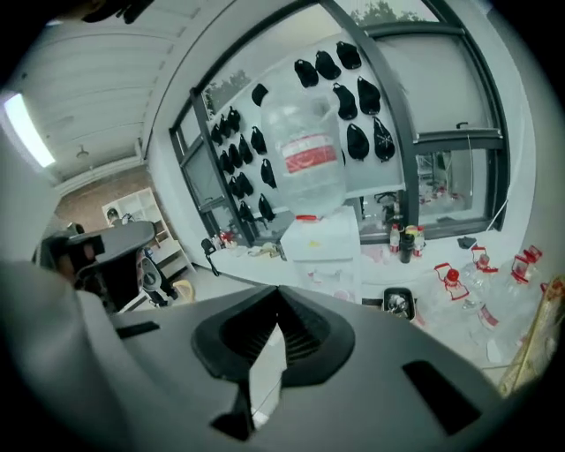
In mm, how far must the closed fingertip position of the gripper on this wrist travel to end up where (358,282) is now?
528

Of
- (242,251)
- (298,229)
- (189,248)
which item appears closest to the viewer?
(298,229)

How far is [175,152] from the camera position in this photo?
168.1 centimetres

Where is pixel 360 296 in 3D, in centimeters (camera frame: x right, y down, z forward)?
(35.4, 33.3, 50.6)

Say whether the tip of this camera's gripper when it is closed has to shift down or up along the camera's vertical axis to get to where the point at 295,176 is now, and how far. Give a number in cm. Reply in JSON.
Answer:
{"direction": "up", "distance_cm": 21.1}

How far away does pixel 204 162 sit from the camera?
1494 mm

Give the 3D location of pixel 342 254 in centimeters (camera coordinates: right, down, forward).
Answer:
(21.8, 11.6, 44.7)

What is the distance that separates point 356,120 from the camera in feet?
2.28

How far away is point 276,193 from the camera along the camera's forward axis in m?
1.26

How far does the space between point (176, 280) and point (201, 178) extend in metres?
2.27

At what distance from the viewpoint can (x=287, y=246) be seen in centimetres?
53.9

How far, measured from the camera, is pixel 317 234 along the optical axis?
1.510 feet

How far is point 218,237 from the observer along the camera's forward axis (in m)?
2.03

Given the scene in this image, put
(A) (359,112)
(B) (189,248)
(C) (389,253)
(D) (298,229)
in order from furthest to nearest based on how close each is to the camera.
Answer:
(B) (189,248), (C) (389,253), (A) (359,112), (D) (298,229)

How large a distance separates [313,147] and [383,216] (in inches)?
37.29

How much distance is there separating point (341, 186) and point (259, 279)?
1339 mm

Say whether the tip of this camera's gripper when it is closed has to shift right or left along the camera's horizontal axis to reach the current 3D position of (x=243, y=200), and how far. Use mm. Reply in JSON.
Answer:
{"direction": "left", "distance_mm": 450}

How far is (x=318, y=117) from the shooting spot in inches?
13.91

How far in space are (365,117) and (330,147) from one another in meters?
0.64

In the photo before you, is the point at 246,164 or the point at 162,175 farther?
the point at 162,175

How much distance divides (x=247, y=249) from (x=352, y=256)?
1417 mm

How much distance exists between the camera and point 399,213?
83.5 centimetres

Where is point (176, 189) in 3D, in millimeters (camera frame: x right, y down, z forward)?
(-1648, -516, 1720)

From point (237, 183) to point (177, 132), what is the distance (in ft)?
5.64

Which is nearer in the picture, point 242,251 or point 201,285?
point 242,251

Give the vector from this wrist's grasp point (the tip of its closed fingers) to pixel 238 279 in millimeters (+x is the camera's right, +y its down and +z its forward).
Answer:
(-593, 735, 1607)

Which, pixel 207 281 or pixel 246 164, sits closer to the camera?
pixel 246 164
